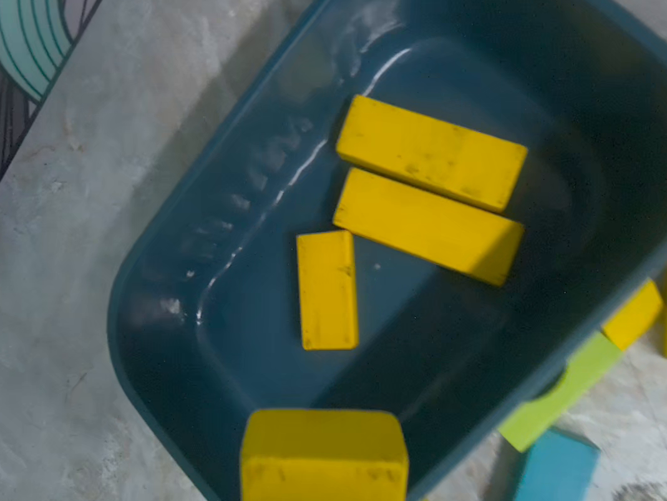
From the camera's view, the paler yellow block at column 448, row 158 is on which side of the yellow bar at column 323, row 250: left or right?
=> right
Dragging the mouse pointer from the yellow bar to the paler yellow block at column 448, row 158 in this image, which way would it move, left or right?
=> right
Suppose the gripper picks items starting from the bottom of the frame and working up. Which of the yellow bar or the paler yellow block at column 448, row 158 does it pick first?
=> the yellow bar
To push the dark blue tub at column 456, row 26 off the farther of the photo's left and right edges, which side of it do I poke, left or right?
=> right
